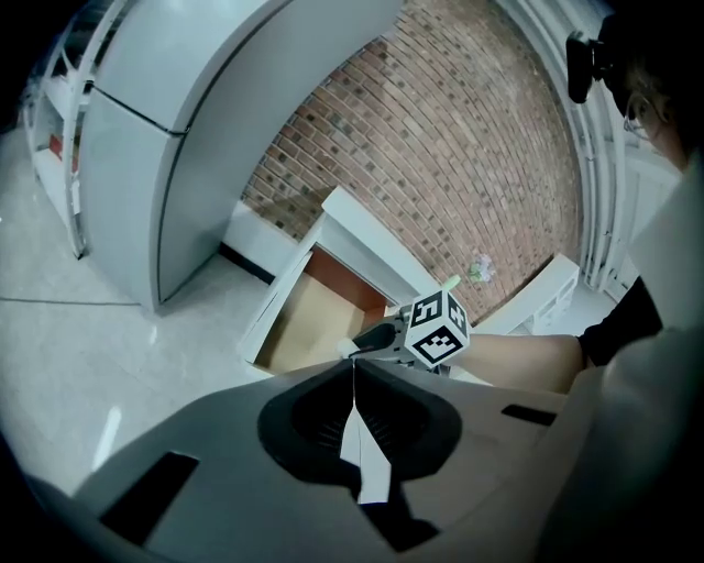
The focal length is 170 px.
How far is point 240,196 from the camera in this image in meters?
0.76

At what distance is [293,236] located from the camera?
0.96 metres

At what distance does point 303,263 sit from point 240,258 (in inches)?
33.64

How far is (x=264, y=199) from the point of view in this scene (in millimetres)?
817

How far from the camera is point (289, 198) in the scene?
831 millimetres

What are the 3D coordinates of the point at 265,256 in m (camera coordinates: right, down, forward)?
(-0.562, -0.147, 0.973)

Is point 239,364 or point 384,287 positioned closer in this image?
point 384,287

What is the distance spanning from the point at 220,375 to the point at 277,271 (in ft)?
2.25

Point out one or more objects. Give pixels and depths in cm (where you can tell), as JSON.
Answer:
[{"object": "brick wall", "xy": [462, 144], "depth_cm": 68.7}, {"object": "grey cabinet", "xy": [199, 144]}]

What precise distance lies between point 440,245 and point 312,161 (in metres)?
0.95

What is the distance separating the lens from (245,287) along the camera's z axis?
920mm

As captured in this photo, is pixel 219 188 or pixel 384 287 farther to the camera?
pixel 219 188

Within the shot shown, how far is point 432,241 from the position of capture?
40.94 inches

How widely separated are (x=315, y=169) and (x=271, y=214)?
1.176ft

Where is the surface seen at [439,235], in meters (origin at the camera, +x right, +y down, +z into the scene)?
(0.568, -0.294, 1.019)

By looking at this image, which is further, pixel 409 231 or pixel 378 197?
pixel 409 231

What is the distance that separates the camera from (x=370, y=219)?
766 mm

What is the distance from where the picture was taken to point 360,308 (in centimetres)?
60.2
